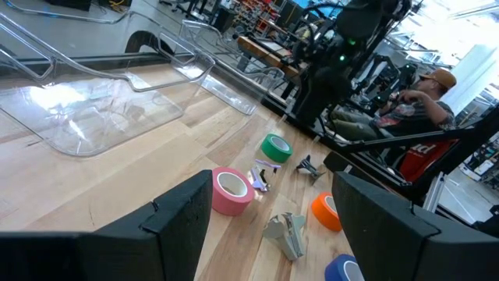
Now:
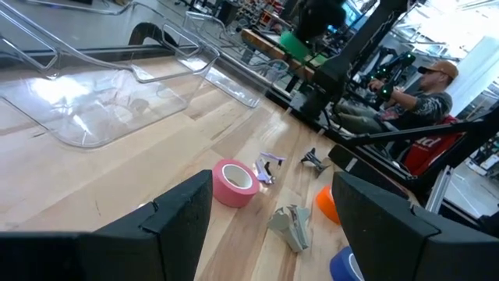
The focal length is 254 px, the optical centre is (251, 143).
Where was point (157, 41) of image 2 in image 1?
[153, 49]
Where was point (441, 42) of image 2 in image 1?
[434, 50]
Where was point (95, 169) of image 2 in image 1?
[89, 178]
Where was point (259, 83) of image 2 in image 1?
[254, 90]
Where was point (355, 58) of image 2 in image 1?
[351, 65]
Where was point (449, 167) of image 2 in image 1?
[442, 173]
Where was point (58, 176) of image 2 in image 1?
[52, 185]
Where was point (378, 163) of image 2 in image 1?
[373, 170]
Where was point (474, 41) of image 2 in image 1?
[466, 49]
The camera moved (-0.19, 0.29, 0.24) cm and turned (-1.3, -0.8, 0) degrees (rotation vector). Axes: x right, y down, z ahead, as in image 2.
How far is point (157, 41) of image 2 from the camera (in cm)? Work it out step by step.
Match in image 1: (153, 49)
Lens distortion: small
Corrected for the turn = (153, 49) rotated by (1.3, 0.8, 0) degrees = (156, 43)
Shift in y = 43 - 41 = 2 px, too small to triangulate
Depth by eye ≈ 59.3 cm
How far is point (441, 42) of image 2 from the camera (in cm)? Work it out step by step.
Match in image 1: (434, 50)
Lens distortion: small
Corrected for the turn = (434, 50) rotated by (1.3, 0.8, 0) degrees = (441, 42)
Shift in x = 441 - 441 = 0 px, too small to triangulate
Depth by eye ≈ 411.9 cm
